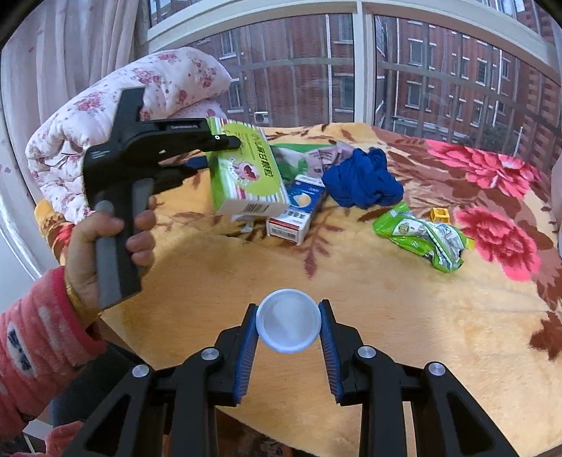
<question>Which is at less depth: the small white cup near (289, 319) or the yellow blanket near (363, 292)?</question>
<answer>Pretty sure it's the small white cup.</answer>
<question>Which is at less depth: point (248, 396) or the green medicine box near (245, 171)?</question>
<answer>Pretty sure it's point (248, 396).</answer>
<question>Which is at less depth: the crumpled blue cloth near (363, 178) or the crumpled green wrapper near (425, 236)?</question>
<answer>Pretty sure it's the crumpled green wrapper.</answer>
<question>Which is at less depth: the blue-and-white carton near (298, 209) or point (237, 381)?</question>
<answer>Pretty sure it's point (237, 381).</answer>
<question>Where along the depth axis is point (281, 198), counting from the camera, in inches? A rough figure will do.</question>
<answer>11 in, roughly.</answer>
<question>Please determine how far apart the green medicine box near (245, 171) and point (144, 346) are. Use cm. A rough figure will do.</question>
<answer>I'd say 23 cm.</answer>
